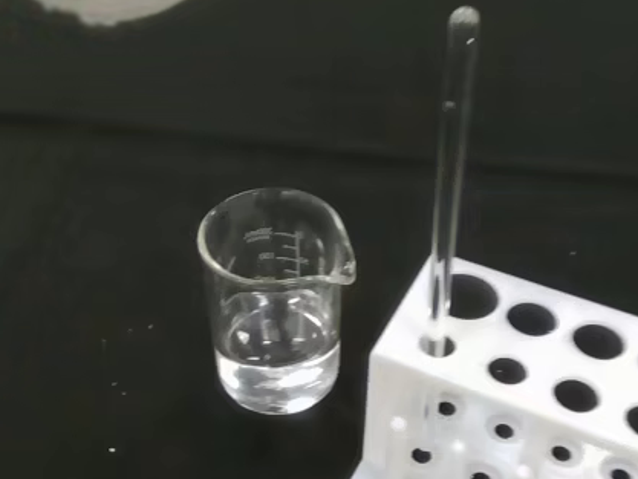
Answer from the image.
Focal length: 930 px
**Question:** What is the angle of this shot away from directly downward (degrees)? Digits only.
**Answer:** 48

